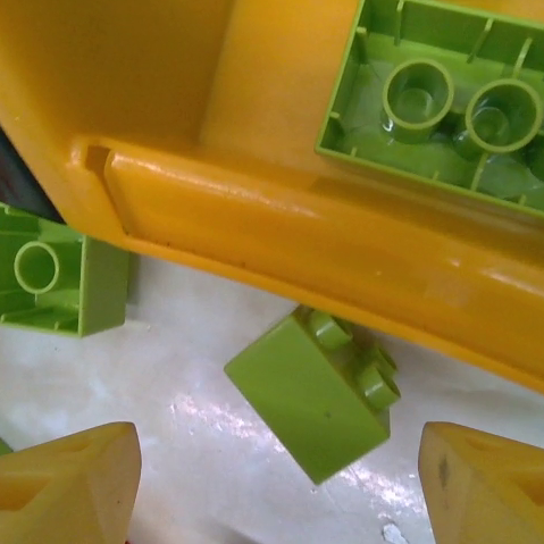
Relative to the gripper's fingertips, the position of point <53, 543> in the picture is lower.
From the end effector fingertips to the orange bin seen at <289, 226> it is 48 millimeters.
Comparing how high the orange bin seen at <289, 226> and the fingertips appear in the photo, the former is higher.
